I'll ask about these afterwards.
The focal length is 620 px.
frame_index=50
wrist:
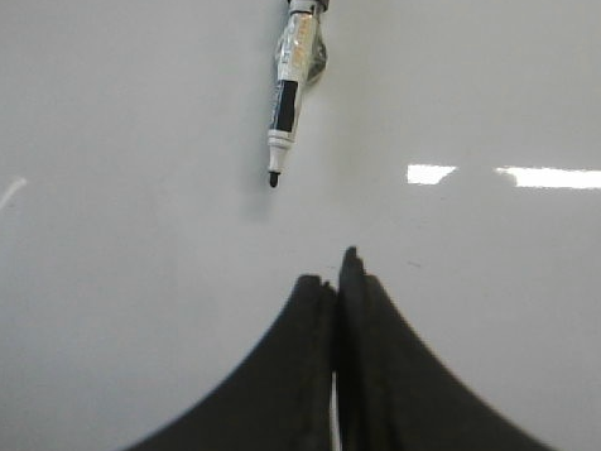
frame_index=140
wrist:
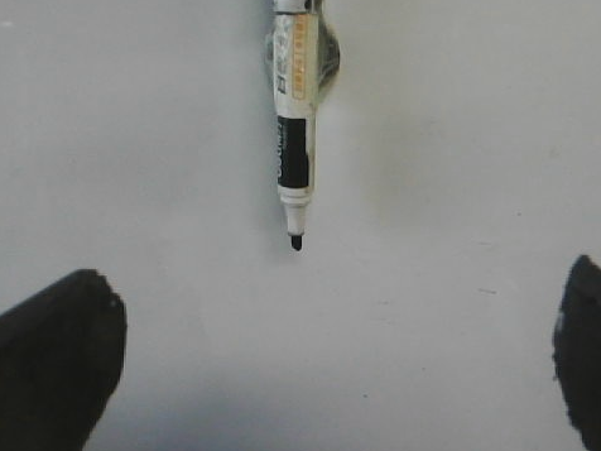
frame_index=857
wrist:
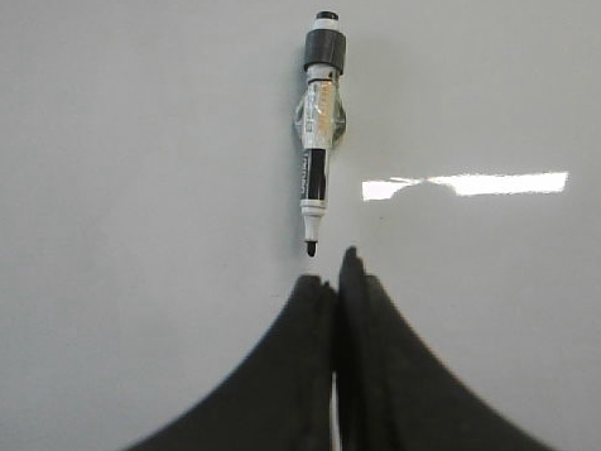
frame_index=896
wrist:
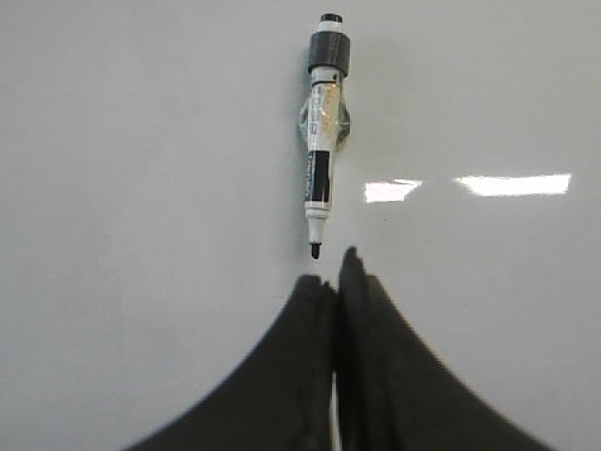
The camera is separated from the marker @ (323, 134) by 13 in.
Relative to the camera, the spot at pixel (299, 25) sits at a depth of 15 in.
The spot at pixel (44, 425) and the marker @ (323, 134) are 9 in apart.
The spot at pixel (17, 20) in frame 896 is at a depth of 15 in.
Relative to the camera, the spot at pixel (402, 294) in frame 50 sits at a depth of 14 in.
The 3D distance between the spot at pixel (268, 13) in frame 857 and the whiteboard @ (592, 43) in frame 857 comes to 8 in.
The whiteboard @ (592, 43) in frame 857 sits 14 in from the camera.
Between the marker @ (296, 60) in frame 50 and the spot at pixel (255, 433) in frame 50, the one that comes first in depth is the spot at pixel (255, 433) in frame 50.
